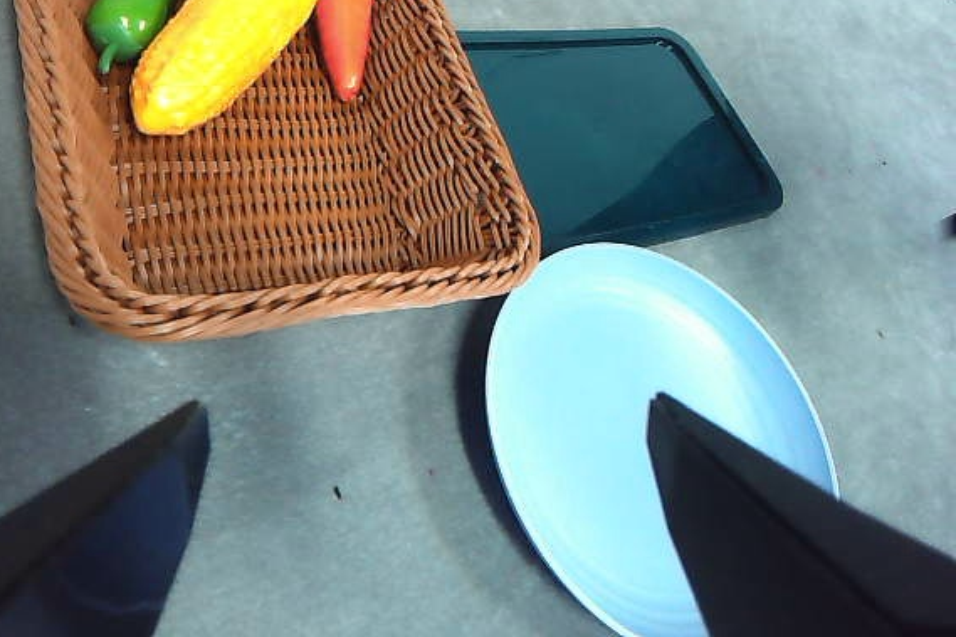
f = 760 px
Direction check: does moving the green pepper to the brown wicker basket seen at (308, 207) mean going left or right in the image?
A: left
B: right
=> B: right
Would the fingers be to the right of the corn in this picture?
A: No
B: Yes
=> B: Yes
vertically in the picture, does the brown wicker basket seen at (308, 207) go down or up to reach the green pepper?
A: down
B: up
=> B: up
With respect to the picture, does the corn head down or up to reach the brown wicker basket seen at (308, 207)?
A: up
B: down
=> B: down
